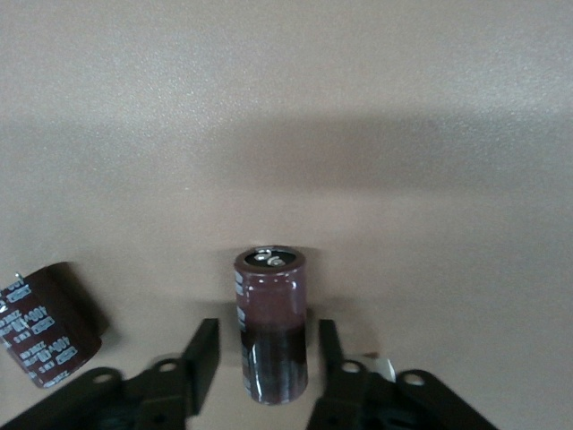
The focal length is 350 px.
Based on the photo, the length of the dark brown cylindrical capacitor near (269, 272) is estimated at 2.6 inches.
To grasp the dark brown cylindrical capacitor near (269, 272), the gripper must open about 1.0 inches.
